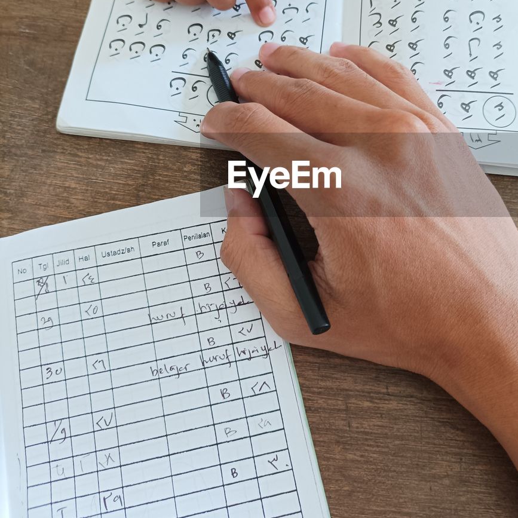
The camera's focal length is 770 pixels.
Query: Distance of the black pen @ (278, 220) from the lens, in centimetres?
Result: 36.0cm.
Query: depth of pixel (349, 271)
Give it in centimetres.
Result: 34.1cm.
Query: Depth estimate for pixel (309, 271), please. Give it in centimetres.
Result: 34.9cm.
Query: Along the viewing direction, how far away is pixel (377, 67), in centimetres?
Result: 39.7cm.
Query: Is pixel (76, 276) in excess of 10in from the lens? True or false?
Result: True.
